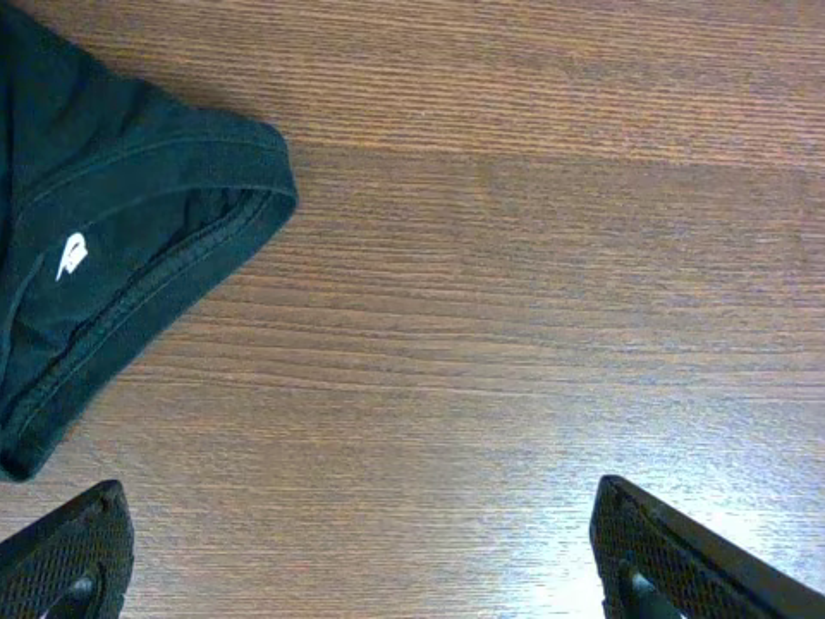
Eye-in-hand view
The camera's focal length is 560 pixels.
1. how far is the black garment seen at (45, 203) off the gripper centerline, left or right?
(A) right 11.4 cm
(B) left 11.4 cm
B
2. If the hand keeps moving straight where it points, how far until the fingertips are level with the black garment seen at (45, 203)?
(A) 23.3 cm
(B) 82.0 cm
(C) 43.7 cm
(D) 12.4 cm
D
